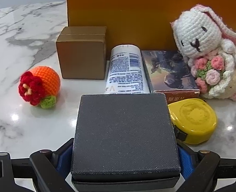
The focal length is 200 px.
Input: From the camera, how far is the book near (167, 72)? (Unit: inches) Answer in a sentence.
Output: The book near (167, 72) sits 9.2 in from the camera.
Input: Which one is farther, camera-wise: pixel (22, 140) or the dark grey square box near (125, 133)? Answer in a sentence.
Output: Ranking pixel (22, 140) and the dark grey square box near (125, 133) by depth, the farther comes out as pixel (22, 140).
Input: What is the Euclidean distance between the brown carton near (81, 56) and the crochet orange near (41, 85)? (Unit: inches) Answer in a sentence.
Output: In the real scene, the brown carton near (81, 56) and the crochet orange near (41, 85) are separated by 2.5 in, point to point.
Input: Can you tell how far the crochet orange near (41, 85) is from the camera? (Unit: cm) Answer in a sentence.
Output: The camera is separated from the crochet orange near (41, 85) by 19.4 cm.
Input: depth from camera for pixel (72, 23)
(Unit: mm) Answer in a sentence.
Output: The z-distance from the camera to pixel (72, 23) is 246 mm.
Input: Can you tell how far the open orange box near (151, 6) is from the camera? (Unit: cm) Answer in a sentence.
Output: Looking through the camera, the open orange box near (151, 6) is about 22.7 cm away.
